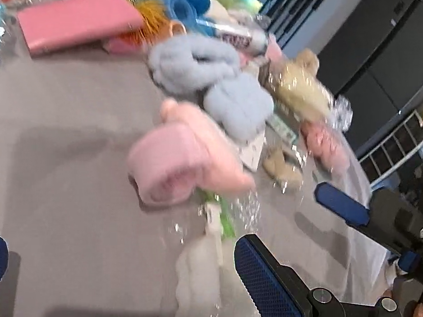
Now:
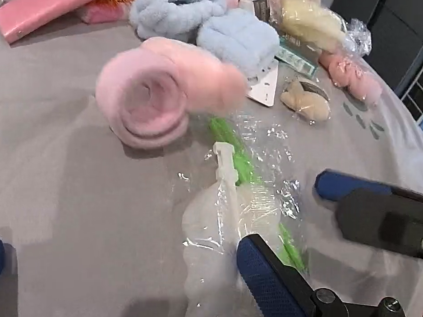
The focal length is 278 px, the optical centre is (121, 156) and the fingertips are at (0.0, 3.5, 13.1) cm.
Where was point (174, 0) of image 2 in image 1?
[197, 57]
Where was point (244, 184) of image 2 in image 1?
[227, 239]
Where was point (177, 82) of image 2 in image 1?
[205, 171]
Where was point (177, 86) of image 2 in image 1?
[203, 173]
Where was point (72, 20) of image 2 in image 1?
[94, 46]
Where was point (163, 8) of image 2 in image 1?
[187, 65]
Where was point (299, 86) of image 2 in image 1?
[281, 155]
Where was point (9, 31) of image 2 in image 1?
[34, 43]
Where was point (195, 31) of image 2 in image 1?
[205, 89]
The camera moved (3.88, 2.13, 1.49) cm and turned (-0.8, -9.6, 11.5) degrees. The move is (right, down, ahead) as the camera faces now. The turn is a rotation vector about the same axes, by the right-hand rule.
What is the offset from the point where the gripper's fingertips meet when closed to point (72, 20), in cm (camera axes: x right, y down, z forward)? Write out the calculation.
In image 1: (94, 46)
Lens distortion: large, but it has little effect on this depth
Corrected for the turn = (94, 46) rotated by (0.8, 9.6, -11.5) degrees = (119, 45)
Disparity in x = 119 − 72 = 47 px
Pixels from centre = 119 − 121 = -2 px
Depth = (focal length × move right − pixels from centre × move ahead) / disparity = (278 × 3.88 − (-2) × 1.49) / 47 = (1078.64 − (-2.98)) / 47 = 1081.62 / 47 = 23.0 cm
Right of the camera ≈ -4.5 cm
Down from the camera ≈ -12.4 cm
From the fingertips = (right, down, depth) − fingertips = (-4.5, -12.4, 23.0) − (0.0, 3.5, 13.1) = (-4.5, -15.9, 9.9) cm
Between the fingers? no
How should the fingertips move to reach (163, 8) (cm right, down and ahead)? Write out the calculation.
In image 1: (187, 65)
Lens distortion: large, but it has little effect on this depth
Corrected for the turn = (187, 65) rotated by (0.8, 9.6, -11.5) degrees = (217, 39)
Disparity in x = 217 − 163 = 54 px
Pixels from centre = 217 − 121 = 96 px
Depth = (focal length × move right − pixels from centre × move ahead) / disparity = (278 × 3.88 − 96 × 1.49) / 54 = (1078.64 − 143.04) / 54 = 935.6 / 54 = 17.3 cm
Right of the camera ≈ 3.0 cm
Down from the camera ≈ -10.3 cm
From the fingertips = (right, down, depth) − fingertips = (3.0, -10.3, 17.3) − (0.0, 3.5, 13.1) = (3.0, -13.8, 4.2) cm
Between the fingers? no
